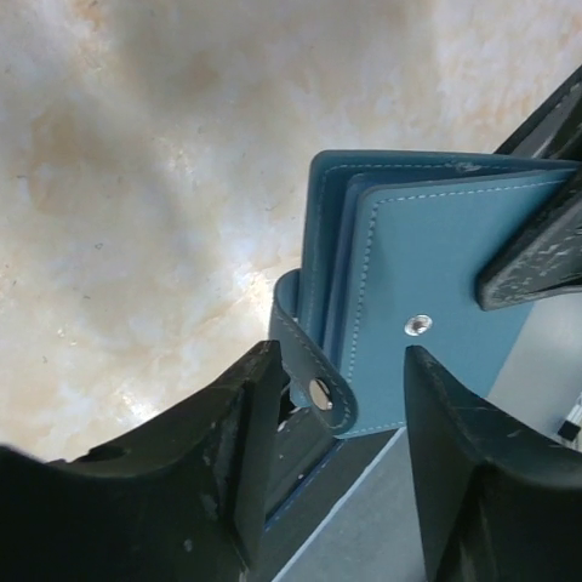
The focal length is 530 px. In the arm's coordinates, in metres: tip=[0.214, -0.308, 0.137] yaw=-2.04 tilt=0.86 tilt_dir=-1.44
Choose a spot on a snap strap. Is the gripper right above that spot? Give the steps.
Snap strap: at (315, 388)
Where the gripper would land: (304, 340)
Offset right in the picture ~ 0.001 m
Offset up in the picture ~ -0.015 m
Picture right, in the arm's axes = (cos(yaw), sin(yaw)) = (cos(-2.04), sin(-2.04)) = (-0.452, -0.892)
Picture up, in the arm's axes = (-sin(yaw), cos(yaw)) = (0.892, -0.452)
Move = offset right * picture right + offset up * picture up = 0.001 * (-0.452, -0.892) + (-0.015) * (0.892, -0.452) = (-0.014, 0.006) m
Goal = tip + move = (0.214, -0.308) + (-0.014, 0.006) = (0.200, -0.302) m
Distance to move = sqrt((-0.014)**2 + 0.006**2) = 0.015 m
Lined up (within 0.02 m)? 0.015 < 0.02, so yes
